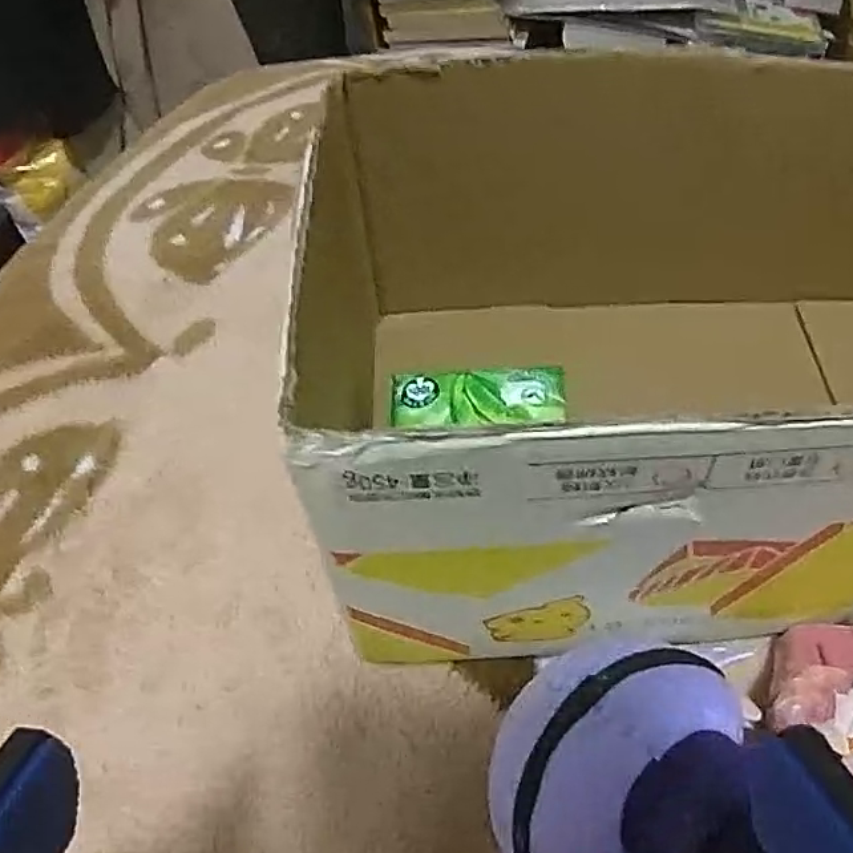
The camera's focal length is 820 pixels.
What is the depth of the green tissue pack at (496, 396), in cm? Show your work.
Actual span ≈ 5.2 cm
Endpoints: (391, 401), (564, 394)
Span in pixels = √((564 − 391)² + (401 − 394)²) = 173 px
Distance = focal length × actual span / span in pixels = 820 × 5.2 / 173 = 24.6 cm
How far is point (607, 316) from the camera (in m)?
0.30
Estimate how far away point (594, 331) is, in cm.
30.0
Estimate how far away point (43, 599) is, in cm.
26.4
